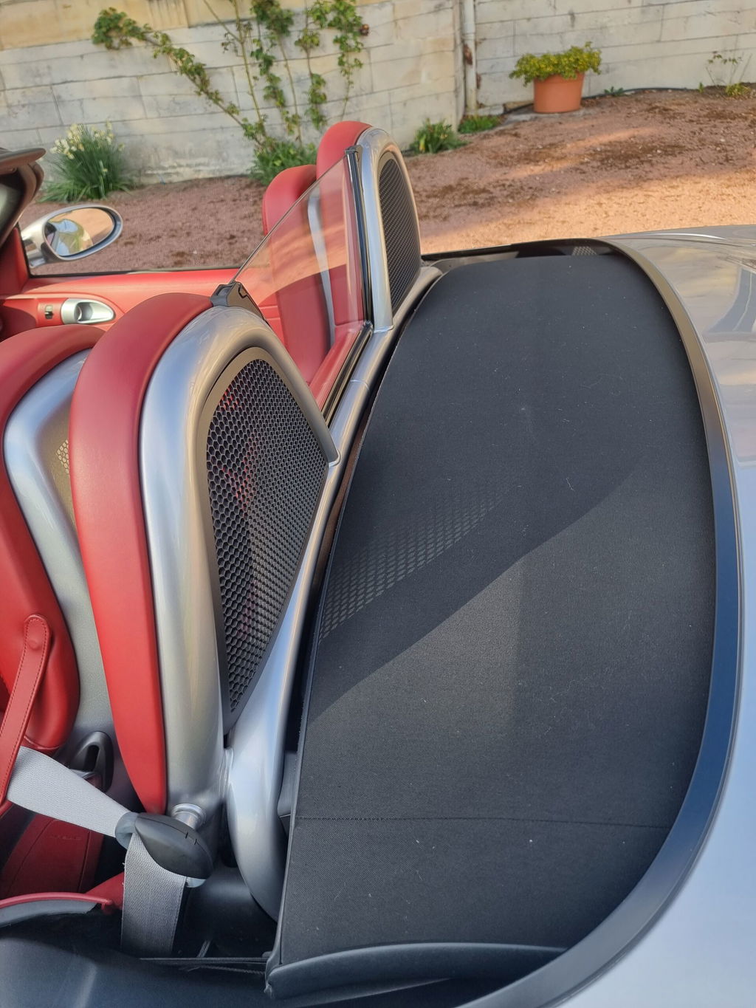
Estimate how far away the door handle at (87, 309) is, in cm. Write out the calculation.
Endpoints: (60, 311), (115, 312)
Actual span ≈ 14.1 cm
Span in pixels = sqrt((115 - 60)^2 + (312 - 311)^2) = 55 px
Focal length ≈ 700 px
Distance from the camera = focal length * actual span / span in pixels = 700 * 14.1 / 55 = 179.5 cm
